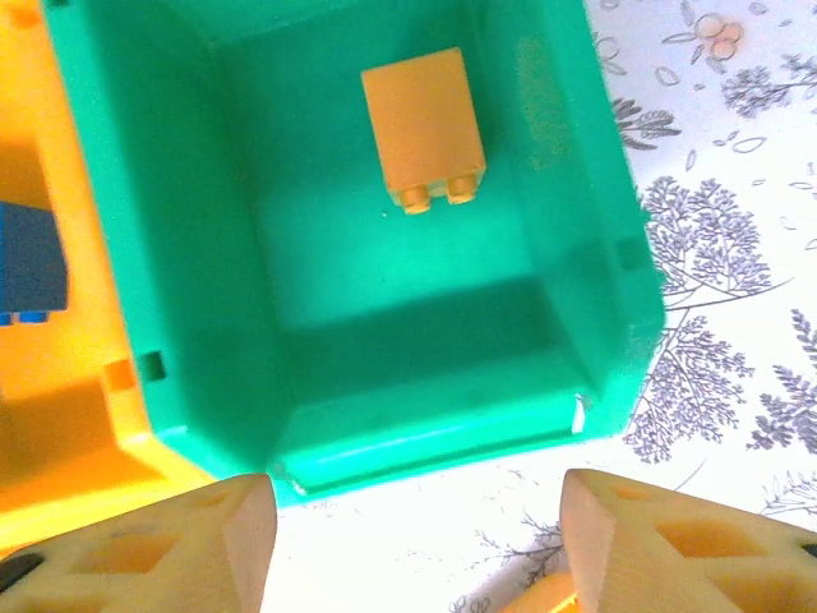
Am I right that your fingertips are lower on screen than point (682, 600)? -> No
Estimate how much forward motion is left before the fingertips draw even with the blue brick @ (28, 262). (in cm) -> 10.0 centimetres
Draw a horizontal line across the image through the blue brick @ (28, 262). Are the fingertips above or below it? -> Below
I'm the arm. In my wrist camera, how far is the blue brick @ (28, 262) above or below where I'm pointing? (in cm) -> Up: 1.1 centimetres
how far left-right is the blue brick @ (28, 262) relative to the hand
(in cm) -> Left: 13.9 centimetres
